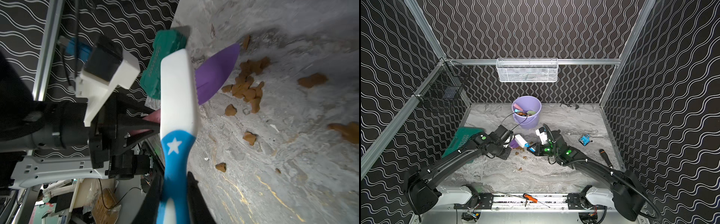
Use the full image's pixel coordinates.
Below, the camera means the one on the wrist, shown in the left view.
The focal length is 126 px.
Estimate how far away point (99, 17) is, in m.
0.491
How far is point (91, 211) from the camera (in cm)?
62.8
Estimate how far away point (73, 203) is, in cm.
60.2
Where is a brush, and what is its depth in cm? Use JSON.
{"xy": [178, 93], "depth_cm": 11.2}
